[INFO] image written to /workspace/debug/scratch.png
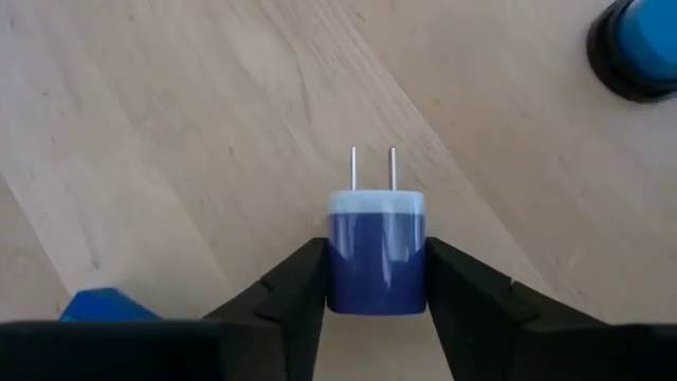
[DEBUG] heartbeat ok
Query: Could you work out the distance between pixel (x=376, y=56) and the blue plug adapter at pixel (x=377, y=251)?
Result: about 85mm
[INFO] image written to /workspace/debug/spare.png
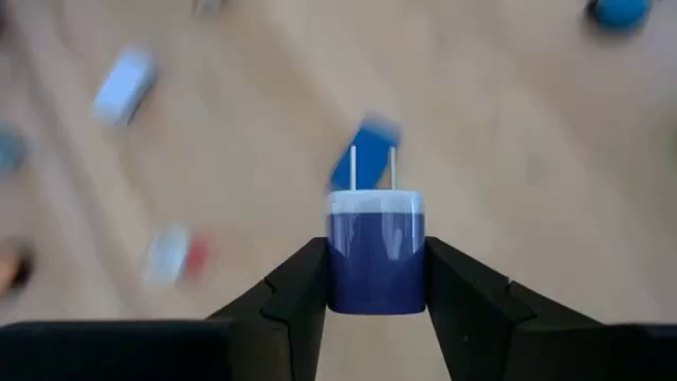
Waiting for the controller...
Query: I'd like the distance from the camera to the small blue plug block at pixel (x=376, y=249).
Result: about 92mm
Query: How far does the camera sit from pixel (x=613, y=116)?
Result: about 267mm
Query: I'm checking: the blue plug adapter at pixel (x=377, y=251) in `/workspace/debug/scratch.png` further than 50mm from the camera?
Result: yes
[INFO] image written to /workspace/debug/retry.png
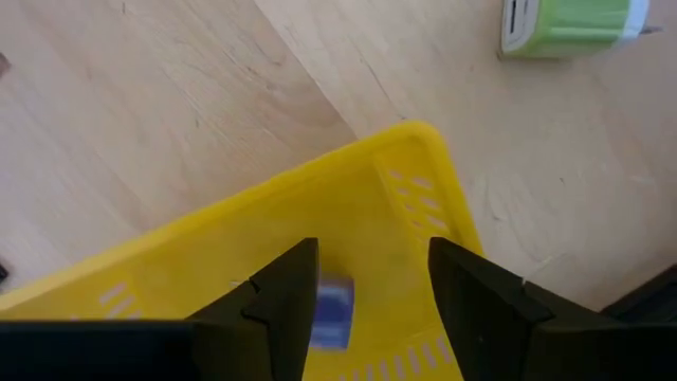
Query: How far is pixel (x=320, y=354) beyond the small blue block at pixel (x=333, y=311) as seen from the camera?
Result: about 46mm
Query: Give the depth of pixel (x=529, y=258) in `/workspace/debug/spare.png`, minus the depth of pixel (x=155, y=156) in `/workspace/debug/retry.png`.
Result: 106mm
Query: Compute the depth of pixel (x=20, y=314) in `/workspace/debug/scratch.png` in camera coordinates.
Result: about 116mm
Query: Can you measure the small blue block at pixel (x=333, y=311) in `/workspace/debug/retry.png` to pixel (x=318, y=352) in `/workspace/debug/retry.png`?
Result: about 61mm
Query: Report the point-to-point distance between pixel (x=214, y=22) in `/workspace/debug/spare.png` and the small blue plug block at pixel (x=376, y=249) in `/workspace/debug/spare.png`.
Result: about 335mm
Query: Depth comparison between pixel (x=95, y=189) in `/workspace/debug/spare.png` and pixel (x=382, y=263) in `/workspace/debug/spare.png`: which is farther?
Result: pixel (x=95, y=189) in `/workspace/debug/spare.png`
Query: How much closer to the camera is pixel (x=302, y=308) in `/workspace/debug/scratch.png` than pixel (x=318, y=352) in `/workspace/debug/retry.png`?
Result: 106mm
